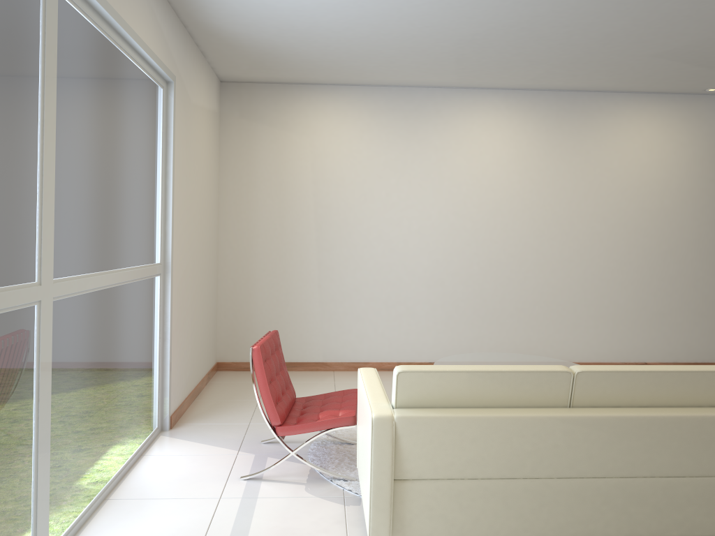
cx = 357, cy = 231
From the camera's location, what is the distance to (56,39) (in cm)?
276

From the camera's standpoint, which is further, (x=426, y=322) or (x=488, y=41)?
(x=426, y=322)

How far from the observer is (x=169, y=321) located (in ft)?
15.4

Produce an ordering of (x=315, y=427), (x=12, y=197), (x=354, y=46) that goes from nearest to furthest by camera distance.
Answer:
(x=12, y=197)
(x=315, y=427)
(x=354, y=46)

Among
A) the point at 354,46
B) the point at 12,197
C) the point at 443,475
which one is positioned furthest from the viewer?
the point at 354,46

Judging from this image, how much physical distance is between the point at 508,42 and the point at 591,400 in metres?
3.58

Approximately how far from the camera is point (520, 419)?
262 centimetres

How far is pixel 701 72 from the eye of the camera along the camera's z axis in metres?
6.23

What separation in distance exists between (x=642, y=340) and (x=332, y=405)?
14.9 feet

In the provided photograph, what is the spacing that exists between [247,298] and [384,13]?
11.5 ft

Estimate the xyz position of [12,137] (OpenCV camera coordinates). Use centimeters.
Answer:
(-134, -37, 241)

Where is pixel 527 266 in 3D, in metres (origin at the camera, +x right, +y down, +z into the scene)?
(1.93, 0.39, 7.00)

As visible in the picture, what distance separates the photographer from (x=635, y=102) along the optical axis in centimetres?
709

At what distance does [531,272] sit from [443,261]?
39.9 inches

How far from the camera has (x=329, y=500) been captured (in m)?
3.48

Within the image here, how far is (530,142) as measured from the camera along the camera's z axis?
7015mm

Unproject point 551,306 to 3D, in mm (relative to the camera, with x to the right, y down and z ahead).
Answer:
(2197, 853, 7009)

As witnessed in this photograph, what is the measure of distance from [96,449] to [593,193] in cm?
576

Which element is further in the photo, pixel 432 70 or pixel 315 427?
pixel 432 70

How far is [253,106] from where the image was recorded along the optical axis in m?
6.84

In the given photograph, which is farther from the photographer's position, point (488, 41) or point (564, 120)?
point (564, 120)

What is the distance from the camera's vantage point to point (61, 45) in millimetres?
2839

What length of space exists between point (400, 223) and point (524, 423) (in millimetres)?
4398
